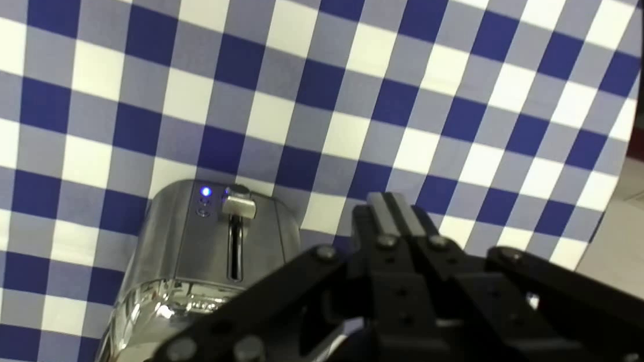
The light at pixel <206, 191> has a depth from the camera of 0.387 m.
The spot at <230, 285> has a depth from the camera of 0.280 m.
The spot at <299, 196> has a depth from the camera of 0.447 m.
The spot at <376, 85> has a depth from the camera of 0.424 m.
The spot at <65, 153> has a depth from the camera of 0.392 m.
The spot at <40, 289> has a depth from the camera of 0.431 m.
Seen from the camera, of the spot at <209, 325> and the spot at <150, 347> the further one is the spot at <150, 347>.
